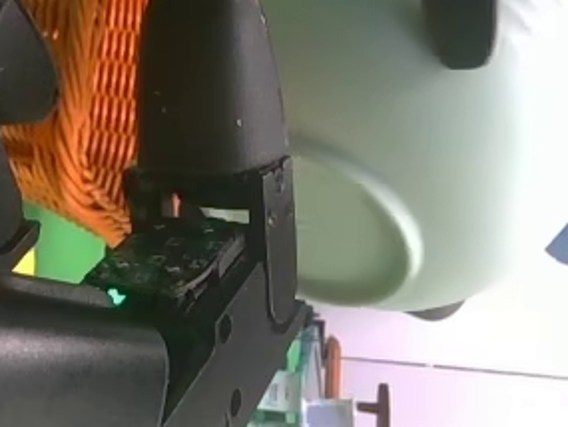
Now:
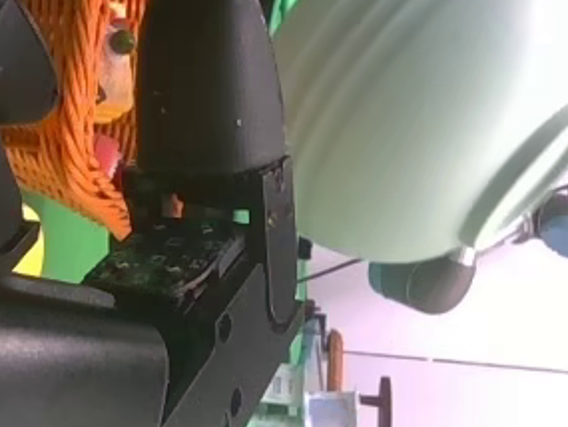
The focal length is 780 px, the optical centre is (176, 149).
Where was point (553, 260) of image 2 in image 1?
[551, 266]
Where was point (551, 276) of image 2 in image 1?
[549, 282]
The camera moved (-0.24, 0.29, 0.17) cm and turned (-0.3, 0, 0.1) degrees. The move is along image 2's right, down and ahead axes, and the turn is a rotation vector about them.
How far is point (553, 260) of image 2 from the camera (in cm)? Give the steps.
In image 1: (551, 266)
Lens distortion: small
Without the rotation = (551, 266) rotated by (0.3, 0, -0.1) degrees = (551, 261)
Shift in x = 551 - 553 = -2 px, too small to triangulate
Estimated depth ≈ 192.8 cm
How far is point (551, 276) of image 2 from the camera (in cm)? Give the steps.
In image 1: (549, 282)
Lens distortion: small
Without the rotation = (549, 282) rotated by (0.3, 0, -0.1) degrees = (549, 277)
Shift in x = 549 - 551 = -2 px, too small to triangulate
Estimated depth ≈ 193.1 cm
